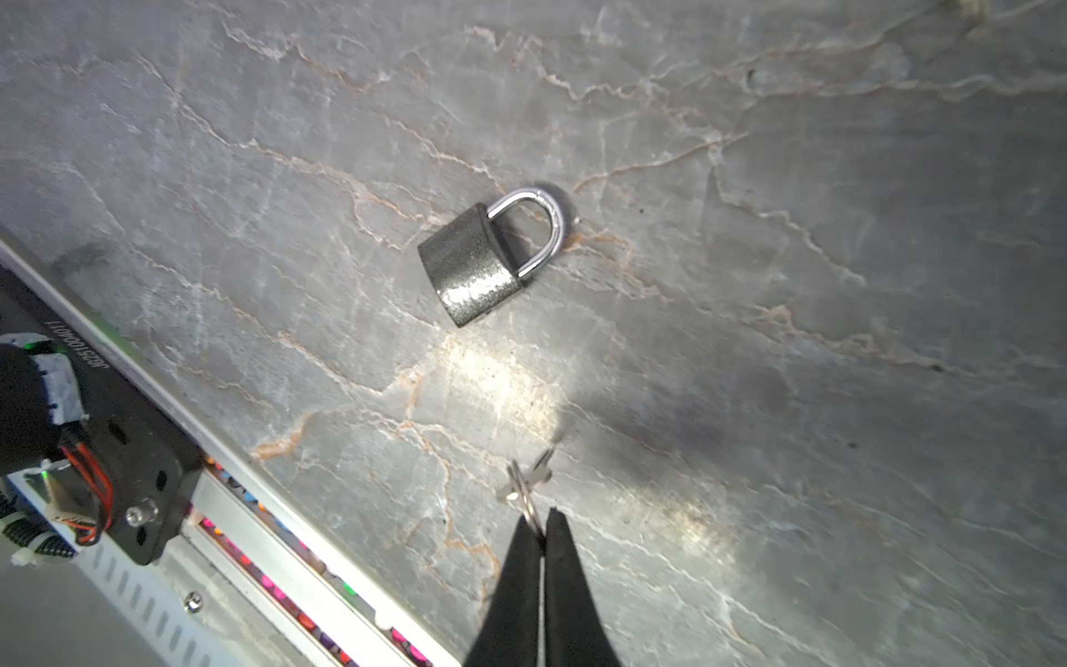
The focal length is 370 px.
- Grasp planning: width of the dark grey padlock (cm)? Just the number.
= 3.0
- Longest visible extent of the dark grey padlock (cm)? Just the number.
= 5.0
